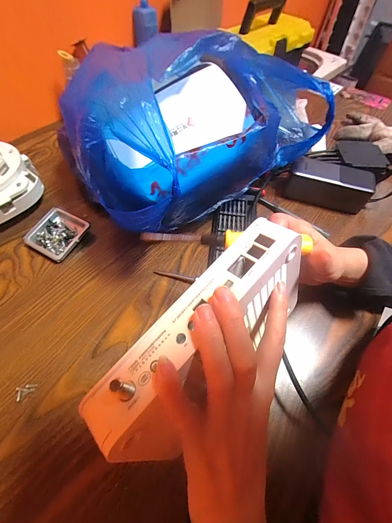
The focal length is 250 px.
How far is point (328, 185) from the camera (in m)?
0.393
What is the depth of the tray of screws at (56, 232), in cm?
36.6
